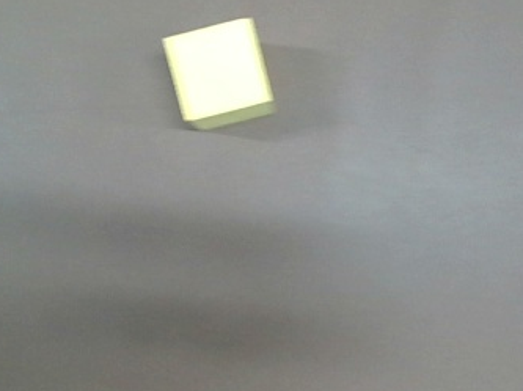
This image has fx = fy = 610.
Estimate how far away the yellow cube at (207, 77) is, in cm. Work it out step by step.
True size ~ 6.4 cm
Edges: (174, 86), (263, 64)
Size in pixels = sqrt((263 - 174)**2 + (86 - 64)**2) = 92 px
Depth = focal length * true size / size in pixels = 610 * 6.4 / 92 = 42.4 cm
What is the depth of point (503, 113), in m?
0.494
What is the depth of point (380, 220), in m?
0.499
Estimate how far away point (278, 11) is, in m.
0.485
